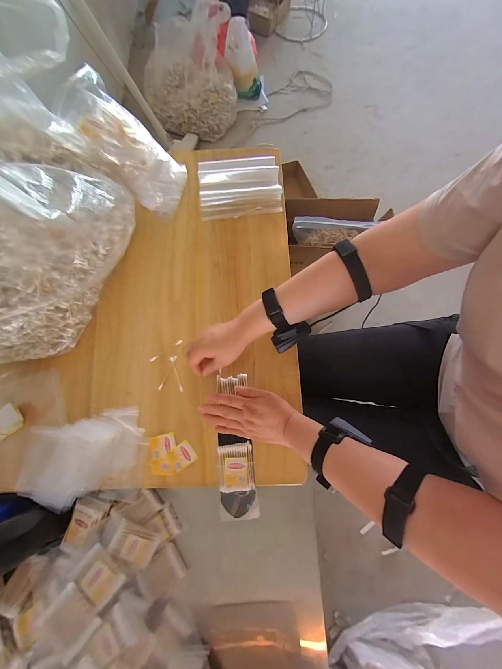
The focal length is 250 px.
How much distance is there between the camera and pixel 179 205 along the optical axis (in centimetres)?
59.1

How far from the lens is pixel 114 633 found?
36.9 cm

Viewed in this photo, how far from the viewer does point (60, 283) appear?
0.44m

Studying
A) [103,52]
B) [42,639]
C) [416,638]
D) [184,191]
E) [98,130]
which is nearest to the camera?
[42,639]

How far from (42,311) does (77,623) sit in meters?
0.47

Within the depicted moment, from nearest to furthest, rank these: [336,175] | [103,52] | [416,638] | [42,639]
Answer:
[42,639], [416,638], [103,52], [336,175]

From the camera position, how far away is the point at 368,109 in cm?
133.9

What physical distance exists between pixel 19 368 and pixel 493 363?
71.4 centimetres

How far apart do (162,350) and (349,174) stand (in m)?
1.28

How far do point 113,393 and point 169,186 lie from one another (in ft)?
1.50

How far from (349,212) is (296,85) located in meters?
1.12

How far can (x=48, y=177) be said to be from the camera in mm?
381

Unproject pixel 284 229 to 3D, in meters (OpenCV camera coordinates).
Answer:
(0.077, -0.241, 0.579)

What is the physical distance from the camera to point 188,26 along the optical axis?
1096 mm

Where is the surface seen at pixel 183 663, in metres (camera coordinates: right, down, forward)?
(-0.102, 0.496, 0.380)

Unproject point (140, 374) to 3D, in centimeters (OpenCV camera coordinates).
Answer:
(-21.7, 7.9, 49.6)

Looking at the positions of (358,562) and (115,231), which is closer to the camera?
(115,231)

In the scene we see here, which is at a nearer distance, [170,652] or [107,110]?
[170,652]

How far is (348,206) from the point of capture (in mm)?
776

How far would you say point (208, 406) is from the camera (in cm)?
45.0

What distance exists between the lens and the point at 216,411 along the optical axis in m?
0.45

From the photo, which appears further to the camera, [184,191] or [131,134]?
[184,191]

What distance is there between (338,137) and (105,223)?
1.34m
